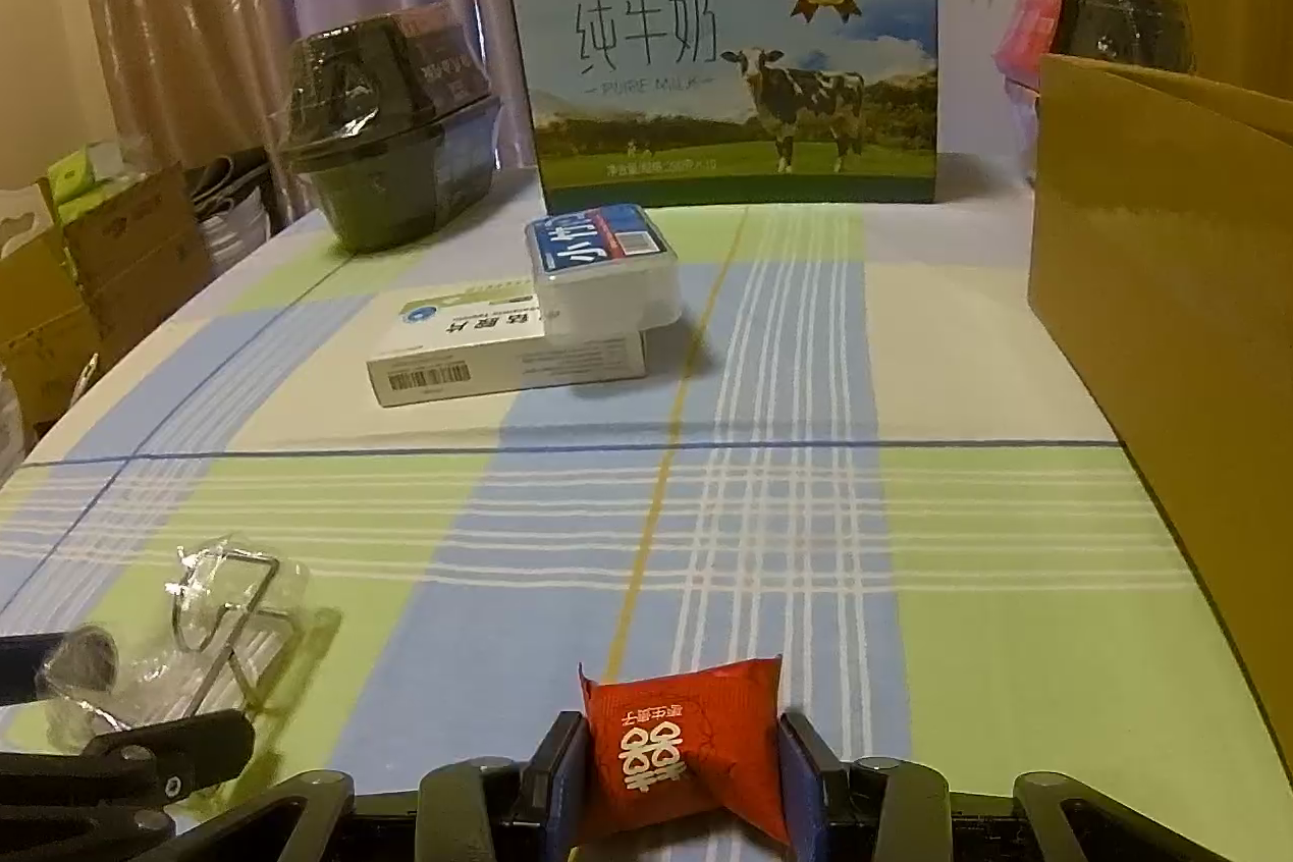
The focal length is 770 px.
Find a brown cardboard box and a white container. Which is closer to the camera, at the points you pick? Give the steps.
Brown cardboard box: pixel (1269, 286), depth ≈ 14.0 cm
White container: pixel (606, 273), depth ≈ 27.2 cm
Depths: 14.0 < 27.2
Answer: brown cardboard box
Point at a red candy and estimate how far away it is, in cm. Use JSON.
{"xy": [680, 746], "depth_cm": 13.1}
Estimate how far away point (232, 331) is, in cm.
42.9
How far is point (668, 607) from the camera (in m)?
0.215
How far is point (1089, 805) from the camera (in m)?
0.079
